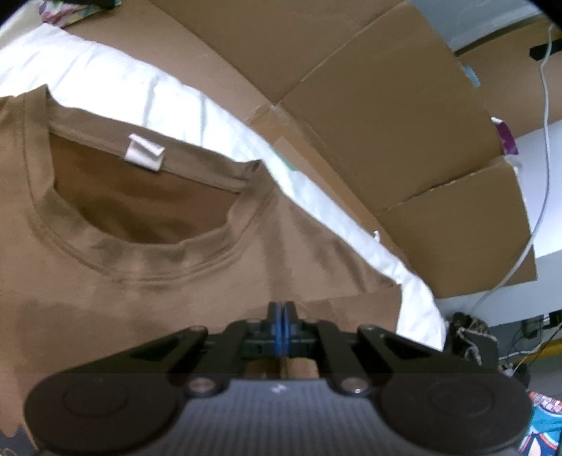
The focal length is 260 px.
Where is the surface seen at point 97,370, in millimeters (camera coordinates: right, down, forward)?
(-51, 35, 53)

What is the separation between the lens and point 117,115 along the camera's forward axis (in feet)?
0.392

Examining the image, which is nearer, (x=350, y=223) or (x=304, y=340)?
(x=304, y=340)

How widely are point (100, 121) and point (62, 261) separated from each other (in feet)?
0.255

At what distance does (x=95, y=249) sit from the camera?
99 mm

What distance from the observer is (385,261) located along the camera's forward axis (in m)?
0.272

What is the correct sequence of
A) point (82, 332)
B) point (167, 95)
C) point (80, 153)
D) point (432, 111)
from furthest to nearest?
point (432, 111)
point (167, 95)
point (80, 153)
point (82, 332)

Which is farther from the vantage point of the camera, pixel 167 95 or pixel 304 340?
pixel 167 95

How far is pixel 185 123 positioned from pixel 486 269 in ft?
1.364

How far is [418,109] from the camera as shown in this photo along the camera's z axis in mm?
248

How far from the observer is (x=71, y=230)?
9.1 centimetres

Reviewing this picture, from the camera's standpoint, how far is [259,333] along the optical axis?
4.06 inches

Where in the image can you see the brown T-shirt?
(148, 281)

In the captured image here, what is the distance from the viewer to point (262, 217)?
169mm

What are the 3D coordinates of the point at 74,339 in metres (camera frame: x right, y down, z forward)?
(-0.083, 0.038, 0.076)

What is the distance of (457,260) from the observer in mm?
323

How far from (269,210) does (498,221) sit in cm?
30.6

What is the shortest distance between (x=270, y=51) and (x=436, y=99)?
0.207 m
